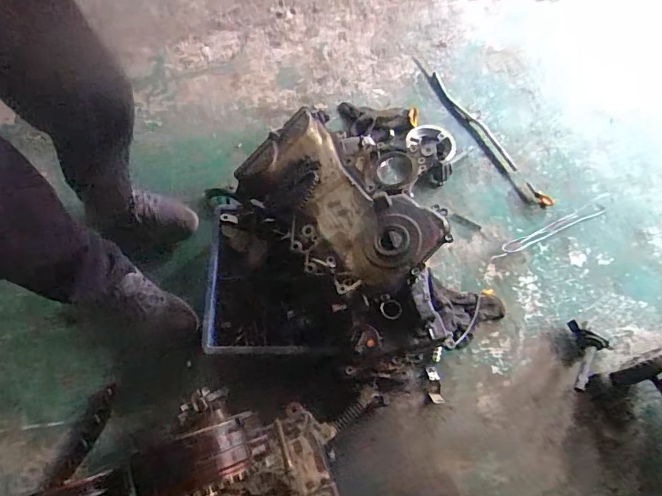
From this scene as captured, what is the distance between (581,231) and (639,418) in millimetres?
392

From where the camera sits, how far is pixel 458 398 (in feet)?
2.97

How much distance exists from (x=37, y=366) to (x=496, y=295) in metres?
0.96

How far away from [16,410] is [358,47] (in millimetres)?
1228

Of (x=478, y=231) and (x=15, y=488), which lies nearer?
(x=15, y=488)

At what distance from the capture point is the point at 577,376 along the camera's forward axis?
90.8cm

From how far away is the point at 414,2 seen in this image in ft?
4.57

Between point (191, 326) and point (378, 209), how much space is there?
44.5 centimetres

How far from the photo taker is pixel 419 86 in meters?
1.25

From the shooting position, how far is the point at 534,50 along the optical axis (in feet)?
4.14

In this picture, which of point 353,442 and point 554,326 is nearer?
point 353,442

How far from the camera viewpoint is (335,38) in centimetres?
132.5

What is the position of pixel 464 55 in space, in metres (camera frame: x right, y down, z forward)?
(0.375, -0.547, 1.314)

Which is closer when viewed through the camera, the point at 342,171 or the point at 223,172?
the point at 342,171

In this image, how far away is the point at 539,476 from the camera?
848 mm

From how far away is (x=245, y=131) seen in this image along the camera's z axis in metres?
1.16

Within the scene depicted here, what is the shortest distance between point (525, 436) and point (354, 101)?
871 millimetres

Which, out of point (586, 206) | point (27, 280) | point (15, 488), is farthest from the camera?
point (586, 206)

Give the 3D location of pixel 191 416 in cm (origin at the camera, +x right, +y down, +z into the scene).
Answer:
(-25.2, 30.3, 80.5)

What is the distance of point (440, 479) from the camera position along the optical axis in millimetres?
836

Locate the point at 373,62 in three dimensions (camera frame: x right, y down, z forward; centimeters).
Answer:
(11.5, -51.9, 128.4)

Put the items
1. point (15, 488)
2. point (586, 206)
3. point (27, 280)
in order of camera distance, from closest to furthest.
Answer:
point (27, 280) < point (15, 488) < point (586, 206)

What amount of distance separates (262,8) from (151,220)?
792 mm
